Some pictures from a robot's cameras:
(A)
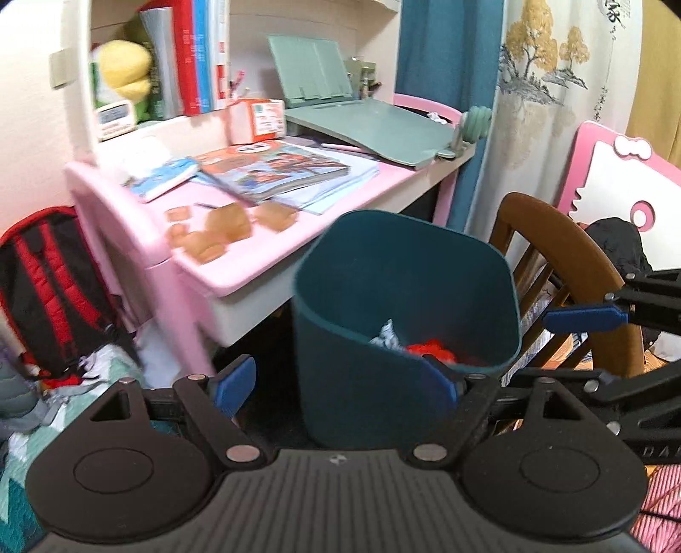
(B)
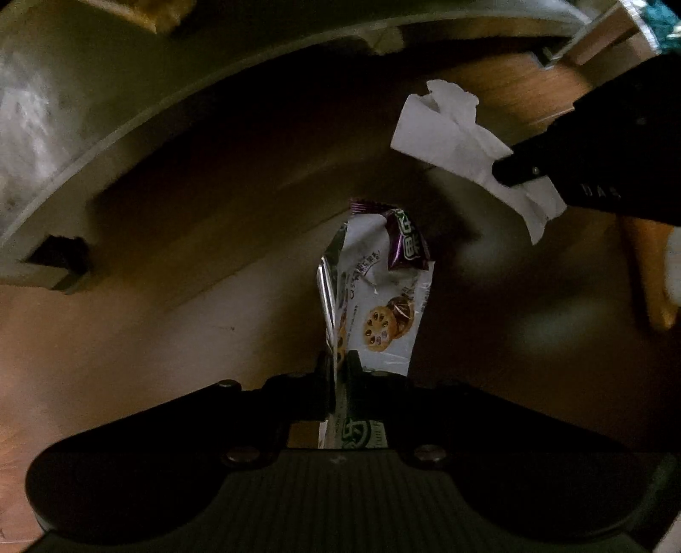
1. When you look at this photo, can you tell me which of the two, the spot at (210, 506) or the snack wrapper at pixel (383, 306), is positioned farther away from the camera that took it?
The snack wrapper at pixel (383, 306).
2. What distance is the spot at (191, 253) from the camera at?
8.5 inches.
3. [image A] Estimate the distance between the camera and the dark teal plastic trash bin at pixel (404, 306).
18.9 inches.
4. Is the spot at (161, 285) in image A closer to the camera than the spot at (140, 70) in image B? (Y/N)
N.
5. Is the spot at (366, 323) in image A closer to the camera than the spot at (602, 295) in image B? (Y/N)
N.
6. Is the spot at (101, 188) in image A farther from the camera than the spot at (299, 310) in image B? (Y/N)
Y.
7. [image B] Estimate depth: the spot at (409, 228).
5.5 inches.
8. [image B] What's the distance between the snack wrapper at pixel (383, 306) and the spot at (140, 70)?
7.1 inches.
